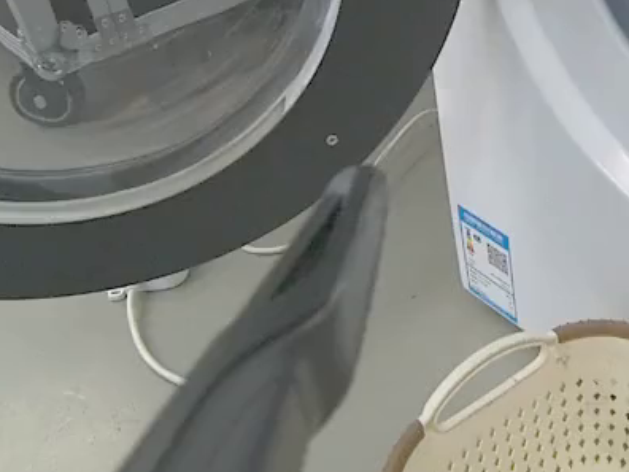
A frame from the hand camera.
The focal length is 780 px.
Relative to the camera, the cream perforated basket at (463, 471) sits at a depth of 22 inches.
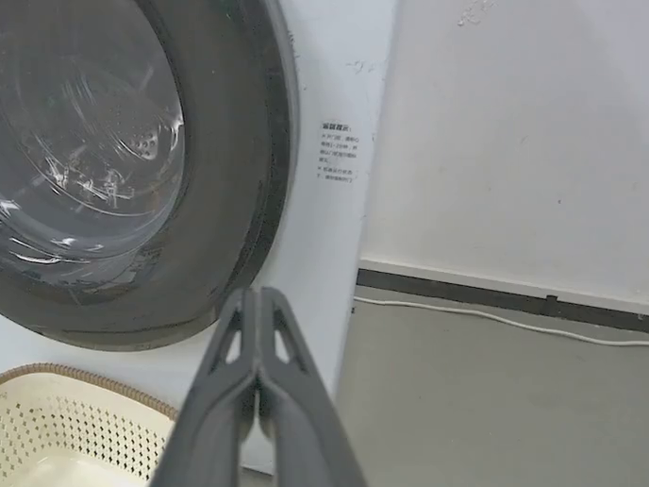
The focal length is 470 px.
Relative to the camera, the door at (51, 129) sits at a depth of 18 inches.
